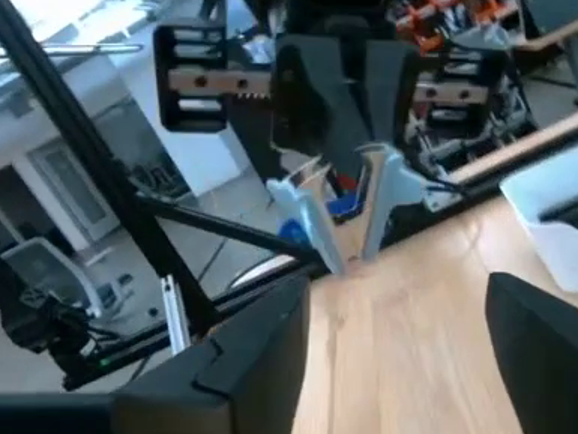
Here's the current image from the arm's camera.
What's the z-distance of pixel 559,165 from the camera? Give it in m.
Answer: 0.484 meters
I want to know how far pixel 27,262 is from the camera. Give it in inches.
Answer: 133.9 inches
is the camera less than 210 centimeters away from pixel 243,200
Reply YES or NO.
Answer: NO
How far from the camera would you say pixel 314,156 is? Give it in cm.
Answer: 24.0 centimeters
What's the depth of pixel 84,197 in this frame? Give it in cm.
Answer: 507.3 centimeters
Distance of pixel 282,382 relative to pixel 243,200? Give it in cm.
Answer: 473.5 centimeters
